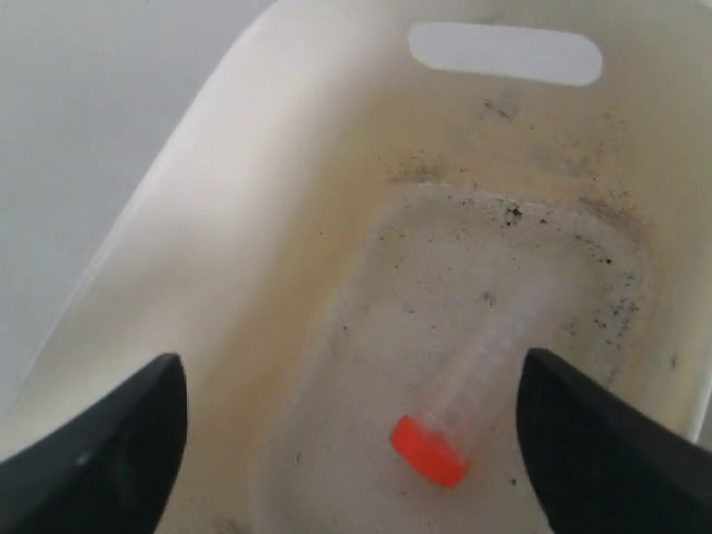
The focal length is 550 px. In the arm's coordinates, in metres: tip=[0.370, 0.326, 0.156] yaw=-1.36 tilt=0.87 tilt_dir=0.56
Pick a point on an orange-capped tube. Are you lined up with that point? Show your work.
Orange-capped tube: pixel (467, 389)
Spot straight below the gripper: (472, 452)
Error right in the picture ≈ 0.000 m
Error up in the picture ≈ 0.028 m
Picture right, in the arm's axes = (cos(yaw), sin(yaw)) = (cos(-1.36), sin(-1.36)) = (0.209, -0.978)
Picture up, in the arm's axes = (-sin(yaw), cos(yaw)) = (0.978, 0.209)
Move = error right × picture right + error up × picture up = 0.000 × (0.209, -0.978) + 0.028 × (0.978, 0.209) = (0.027, 0.006) m
New position = tip + move = (0.370, 0.326) + (0.027, 0.006) = (0.397, 0.332) m
Distance to move = √(0.027² + 0.006²) = 0.028 m
Lined up (within 0.02 m)? 0.028 ≥ 0.02, so no
